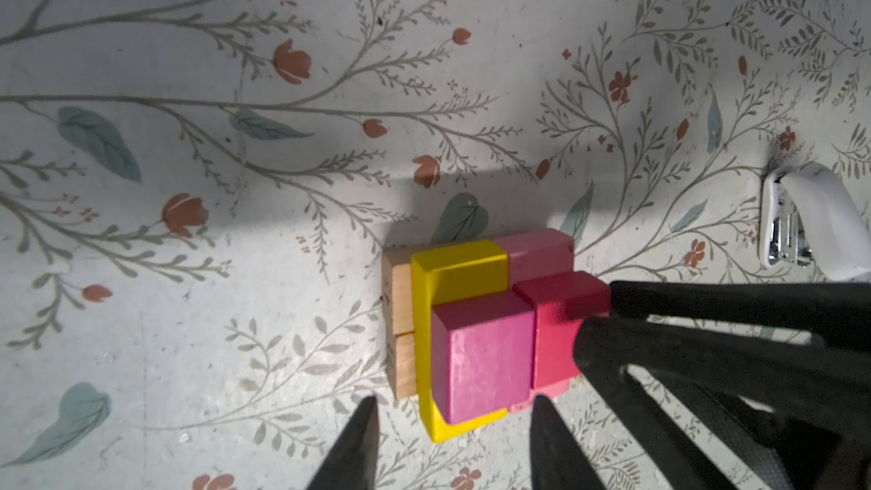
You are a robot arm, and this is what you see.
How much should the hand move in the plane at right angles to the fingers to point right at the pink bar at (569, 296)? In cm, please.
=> right: 3.9 cm and up: 0.1 cm
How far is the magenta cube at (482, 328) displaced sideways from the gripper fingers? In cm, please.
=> right: 1.0 cm
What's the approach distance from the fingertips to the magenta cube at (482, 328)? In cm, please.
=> 2.7 cm
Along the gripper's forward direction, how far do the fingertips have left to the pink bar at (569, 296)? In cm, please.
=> 4.0 cm
